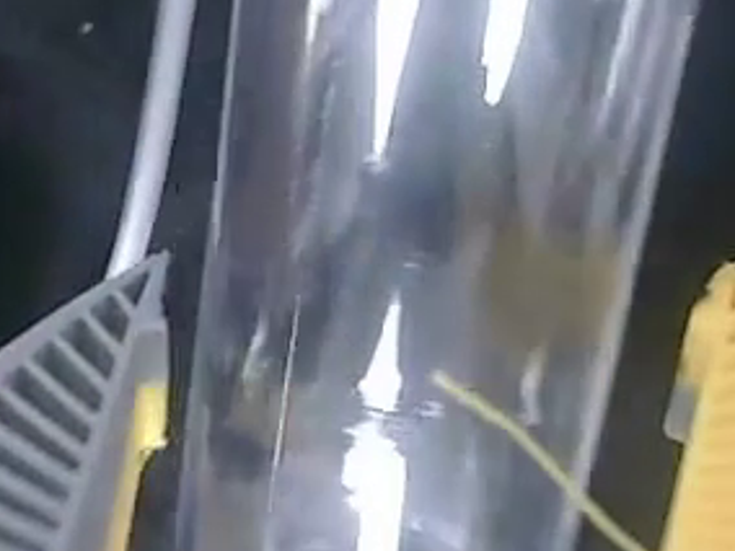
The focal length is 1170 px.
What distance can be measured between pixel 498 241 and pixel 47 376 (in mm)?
43

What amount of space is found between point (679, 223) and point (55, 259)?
0.075 m

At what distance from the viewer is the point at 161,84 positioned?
13.6 cm

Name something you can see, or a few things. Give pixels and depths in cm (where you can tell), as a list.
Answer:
- clear uncapped bottle (446,115)
- thin white tube (159,125): 13.8 cm

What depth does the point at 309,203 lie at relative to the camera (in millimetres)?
106

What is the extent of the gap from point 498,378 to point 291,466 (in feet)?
0.070

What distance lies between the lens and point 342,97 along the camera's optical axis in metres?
0.102

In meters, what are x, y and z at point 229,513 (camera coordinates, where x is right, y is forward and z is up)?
(-0.014, 0.118, -0.023)

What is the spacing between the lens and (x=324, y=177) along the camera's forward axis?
105 millimetres

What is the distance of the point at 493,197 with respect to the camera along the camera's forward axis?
0.352ft

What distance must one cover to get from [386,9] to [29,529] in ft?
0.168

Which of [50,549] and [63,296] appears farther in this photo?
[63,296]

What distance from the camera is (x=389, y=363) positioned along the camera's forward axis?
0.366 ft

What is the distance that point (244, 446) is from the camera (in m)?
0.116

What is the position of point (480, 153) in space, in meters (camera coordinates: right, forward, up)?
(0.010, 0.105, 0.011)

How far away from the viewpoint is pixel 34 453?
3.97 inches

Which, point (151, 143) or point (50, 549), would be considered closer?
point (50, 549)
